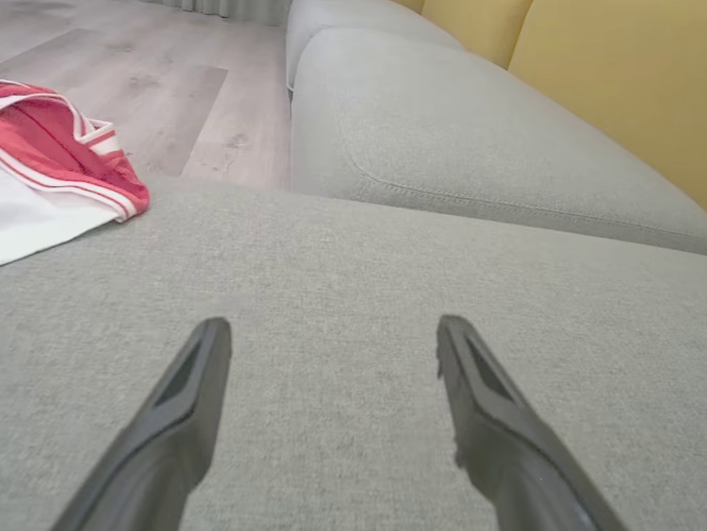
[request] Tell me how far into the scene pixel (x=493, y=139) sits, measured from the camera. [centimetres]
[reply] About 73.5 centimetres
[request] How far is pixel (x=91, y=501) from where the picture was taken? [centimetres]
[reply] About 6.2 centimetres
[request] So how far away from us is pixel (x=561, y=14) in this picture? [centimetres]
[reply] About 135.0 centimetres
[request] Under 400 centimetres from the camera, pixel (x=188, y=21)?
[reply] Yes
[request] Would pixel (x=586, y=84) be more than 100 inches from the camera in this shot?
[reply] No
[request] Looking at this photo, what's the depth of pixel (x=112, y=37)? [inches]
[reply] About 92.3 inches
